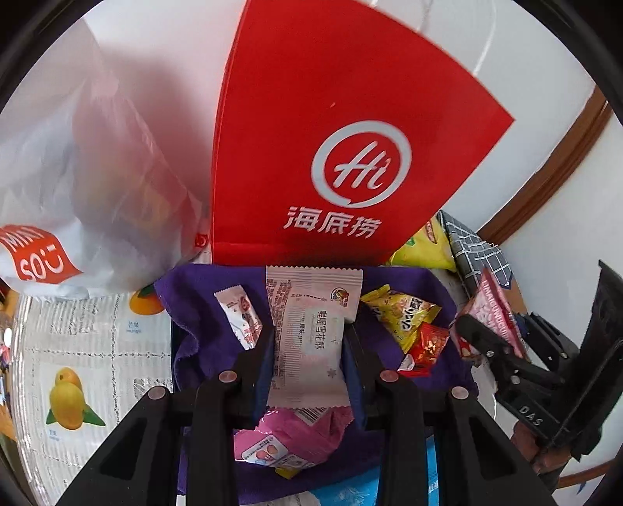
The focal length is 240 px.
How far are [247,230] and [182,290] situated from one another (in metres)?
0.08

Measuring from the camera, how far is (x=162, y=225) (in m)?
0.18

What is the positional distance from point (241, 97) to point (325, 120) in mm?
55

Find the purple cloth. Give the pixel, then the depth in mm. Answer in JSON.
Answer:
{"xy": [413, 284], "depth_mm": 309}

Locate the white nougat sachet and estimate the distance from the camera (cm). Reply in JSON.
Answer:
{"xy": [312, 331], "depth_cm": 10.5}

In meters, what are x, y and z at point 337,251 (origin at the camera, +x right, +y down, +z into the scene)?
(0.033, -0.021, 0.259)

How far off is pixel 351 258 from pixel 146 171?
0.757 feet

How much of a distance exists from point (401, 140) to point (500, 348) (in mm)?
165

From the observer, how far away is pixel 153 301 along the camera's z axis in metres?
0.21

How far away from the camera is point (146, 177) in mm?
144

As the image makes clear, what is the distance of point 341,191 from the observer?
0.622 feet

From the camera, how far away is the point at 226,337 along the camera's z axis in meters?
0.21

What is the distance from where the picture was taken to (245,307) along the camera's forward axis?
20.6 cm

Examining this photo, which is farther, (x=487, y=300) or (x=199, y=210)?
(x=199, y=210)

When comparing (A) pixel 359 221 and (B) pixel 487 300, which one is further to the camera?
(A) pixel 359 221

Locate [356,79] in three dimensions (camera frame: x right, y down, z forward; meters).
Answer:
(0.030, -0.114, 0.108)

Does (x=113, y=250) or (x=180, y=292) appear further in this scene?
(x=180, y=292)

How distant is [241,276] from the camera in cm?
22.4

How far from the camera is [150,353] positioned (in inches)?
7.06
